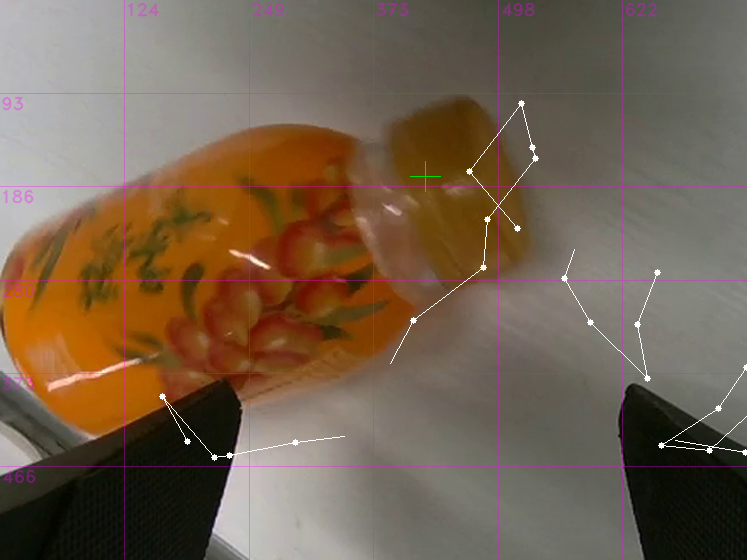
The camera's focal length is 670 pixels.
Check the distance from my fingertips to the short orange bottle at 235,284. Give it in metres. From the fingertips, the distance to the short orange bottle at 235,284 comes to 0.049 m.
